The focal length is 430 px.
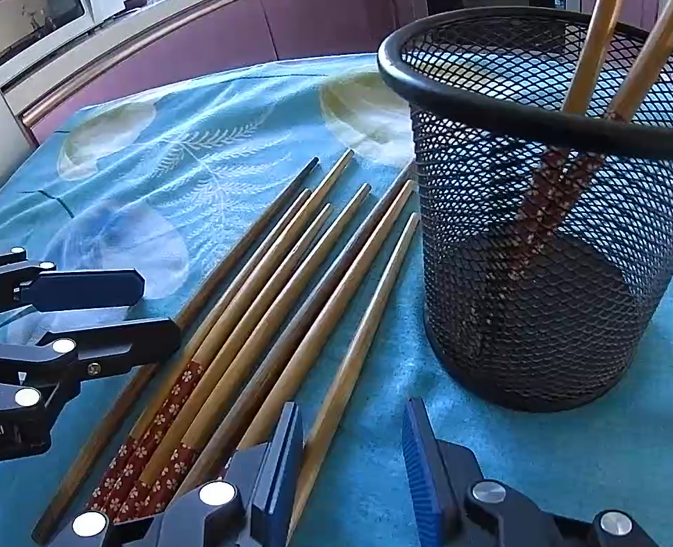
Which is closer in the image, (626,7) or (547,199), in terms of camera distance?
(547,199)

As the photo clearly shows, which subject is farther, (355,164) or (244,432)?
(355,164)

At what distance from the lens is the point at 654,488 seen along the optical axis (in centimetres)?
9.0

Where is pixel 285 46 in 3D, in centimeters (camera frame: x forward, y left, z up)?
(113.1, 15.2, 67.2)

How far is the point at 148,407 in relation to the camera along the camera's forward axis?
0.477ft

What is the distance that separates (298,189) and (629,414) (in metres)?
0.187

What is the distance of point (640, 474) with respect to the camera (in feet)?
0.311

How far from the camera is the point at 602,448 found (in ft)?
0.344

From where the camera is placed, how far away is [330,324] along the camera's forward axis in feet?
0.515

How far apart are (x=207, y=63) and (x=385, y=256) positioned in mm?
895

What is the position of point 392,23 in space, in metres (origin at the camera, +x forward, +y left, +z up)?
(1.910, -0.270, 1.286)

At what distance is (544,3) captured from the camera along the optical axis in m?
1.684

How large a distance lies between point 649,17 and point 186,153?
228.7 centimetres

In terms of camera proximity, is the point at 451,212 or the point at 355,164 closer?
the point at 451,212

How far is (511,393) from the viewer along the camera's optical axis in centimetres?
11.9

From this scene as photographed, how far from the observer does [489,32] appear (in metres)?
0.109

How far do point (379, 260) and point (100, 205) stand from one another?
0.701 feet

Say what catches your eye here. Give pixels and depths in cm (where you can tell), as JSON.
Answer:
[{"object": "loose chopsticks", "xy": [278, 309], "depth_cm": 16.6}, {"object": "mesh cup", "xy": [563, 219]}]
